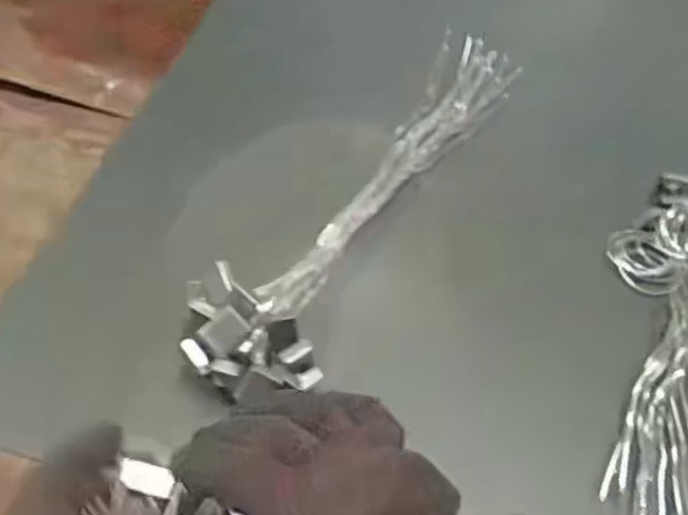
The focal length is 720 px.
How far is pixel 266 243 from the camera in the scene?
2.484 feet

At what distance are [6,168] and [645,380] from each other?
135.1 cm

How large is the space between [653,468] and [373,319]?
0.266m

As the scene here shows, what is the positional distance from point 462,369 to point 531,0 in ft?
3.014

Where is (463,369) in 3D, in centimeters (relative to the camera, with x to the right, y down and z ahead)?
(10.9, 10.2, 65.9)

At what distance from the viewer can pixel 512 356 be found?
2.151 feet

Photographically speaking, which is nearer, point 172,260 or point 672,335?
point 672,335

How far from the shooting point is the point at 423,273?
686 millimetres

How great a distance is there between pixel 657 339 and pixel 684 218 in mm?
123

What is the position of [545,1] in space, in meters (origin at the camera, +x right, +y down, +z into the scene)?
(0.367, -0.467, 1.317)

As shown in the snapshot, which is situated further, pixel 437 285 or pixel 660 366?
pixel 437 285

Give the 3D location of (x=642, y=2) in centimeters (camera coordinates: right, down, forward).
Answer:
(48.5, -41.5, 117.7)

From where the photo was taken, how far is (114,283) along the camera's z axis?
717 millimetres

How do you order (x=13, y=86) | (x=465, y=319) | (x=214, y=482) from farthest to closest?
(x=13, y=86), (x=465, y=319), (x=214, y=482)

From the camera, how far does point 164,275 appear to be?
72.9cm

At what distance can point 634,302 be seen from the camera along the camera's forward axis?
0.669 meters

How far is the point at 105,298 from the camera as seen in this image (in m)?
0.716

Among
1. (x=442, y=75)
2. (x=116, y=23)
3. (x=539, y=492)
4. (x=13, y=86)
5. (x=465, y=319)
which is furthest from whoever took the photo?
(x=116, y=23)

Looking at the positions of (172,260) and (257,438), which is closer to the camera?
(257,438)

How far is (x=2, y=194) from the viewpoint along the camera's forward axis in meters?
1.471

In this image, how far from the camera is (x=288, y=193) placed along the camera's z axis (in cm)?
78.3

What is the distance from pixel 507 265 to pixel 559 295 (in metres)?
0.056

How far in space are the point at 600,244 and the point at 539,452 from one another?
0.219 metres
